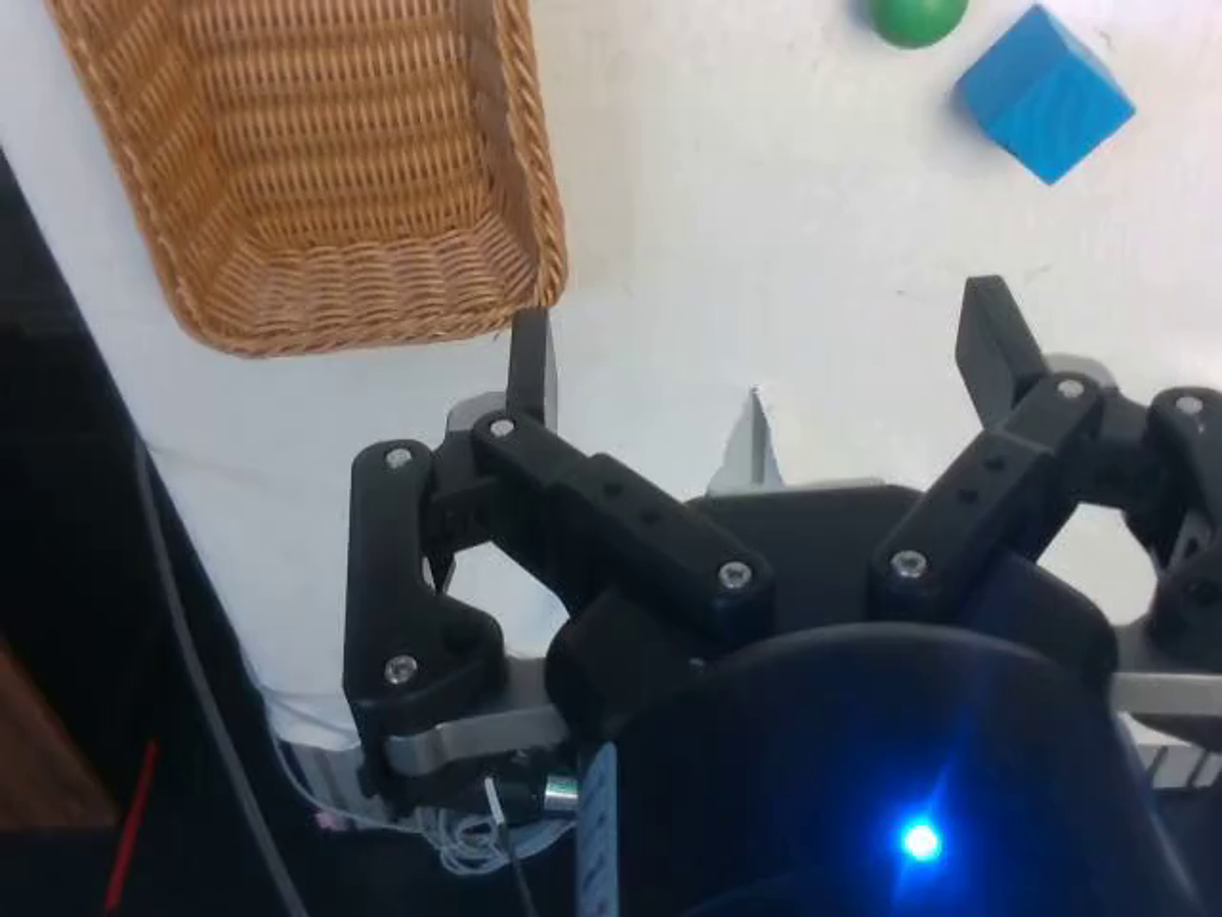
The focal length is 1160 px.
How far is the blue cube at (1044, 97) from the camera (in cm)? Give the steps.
Real size ≈ 6.7 cm
Opposite edges: (992, 45), (1092, 145)
Size in the image = √((1092 − 992)² + (145 − 45)²) = 141 px
Distance from the camera = focal length × real size ÷ size in the image = 1160 × 6.7 ÷ 141 = 55.1 cm
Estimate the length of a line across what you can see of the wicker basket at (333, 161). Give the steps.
Real size ≈ 18.8 cm
Opposite edges: (123, 177), (552, 177)
Size in the image = 552 − 123 = 429 px
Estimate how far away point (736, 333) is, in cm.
66.8
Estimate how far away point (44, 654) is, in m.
1.205
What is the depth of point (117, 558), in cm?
129.6
